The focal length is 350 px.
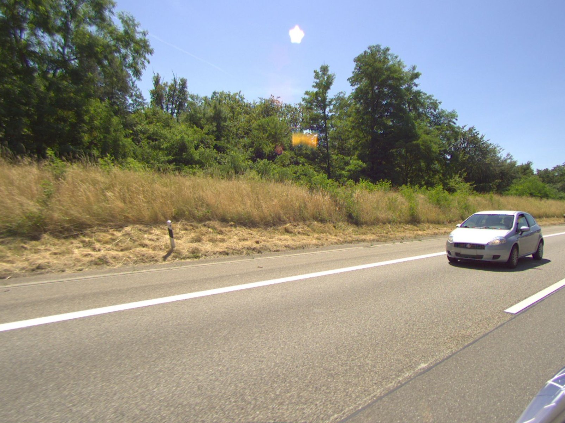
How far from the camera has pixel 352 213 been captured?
18.8 metres

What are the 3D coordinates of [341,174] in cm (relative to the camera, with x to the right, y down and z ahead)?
(638, -384, 3795)

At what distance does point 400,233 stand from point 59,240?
14908 mm

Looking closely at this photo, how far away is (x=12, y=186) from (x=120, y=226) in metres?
3.05

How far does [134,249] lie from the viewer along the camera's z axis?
31.5 feet

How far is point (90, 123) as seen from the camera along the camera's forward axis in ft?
73.6

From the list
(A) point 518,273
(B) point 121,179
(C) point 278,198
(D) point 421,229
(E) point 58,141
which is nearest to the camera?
(A) point 518,273

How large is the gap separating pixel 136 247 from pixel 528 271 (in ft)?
32.8

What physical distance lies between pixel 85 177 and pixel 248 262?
21.0 feet

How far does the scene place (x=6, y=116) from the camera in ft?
64.0

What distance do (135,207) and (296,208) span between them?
7.57 metres

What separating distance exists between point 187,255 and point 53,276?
11.3ft

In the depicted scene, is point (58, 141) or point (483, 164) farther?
point (483, 164)

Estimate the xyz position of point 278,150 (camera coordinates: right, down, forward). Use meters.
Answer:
(-0.38, -6.19, 36.67)

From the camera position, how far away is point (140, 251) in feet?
31.2

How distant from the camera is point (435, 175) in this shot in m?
51.6

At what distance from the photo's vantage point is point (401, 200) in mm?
23815

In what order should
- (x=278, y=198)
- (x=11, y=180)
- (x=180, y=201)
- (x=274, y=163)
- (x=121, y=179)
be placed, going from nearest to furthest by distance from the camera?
(x=11, y=180) < (x=121, y=179) < (x=180, y=201) < (x=278, y=198) < (x=274, y=163)

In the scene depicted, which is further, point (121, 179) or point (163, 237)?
point (121, 179)

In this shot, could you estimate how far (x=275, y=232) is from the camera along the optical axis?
14.2 metres

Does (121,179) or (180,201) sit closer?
(121,179)

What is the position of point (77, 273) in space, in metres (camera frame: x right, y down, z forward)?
(-4.61, 1.33, 7.82)

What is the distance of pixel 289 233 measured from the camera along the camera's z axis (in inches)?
565
